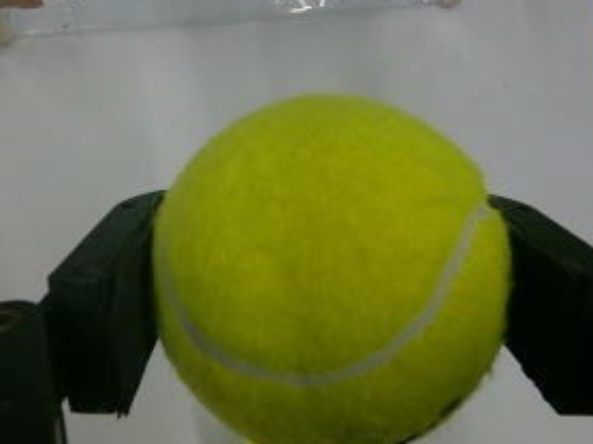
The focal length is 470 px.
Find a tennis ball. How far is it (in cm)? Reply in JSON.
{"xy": [333, 255], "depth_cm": 6.6}
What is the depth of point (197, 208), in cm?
7.5
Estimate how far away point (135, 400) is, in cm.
21.9
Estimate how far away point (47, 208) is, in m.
0.21
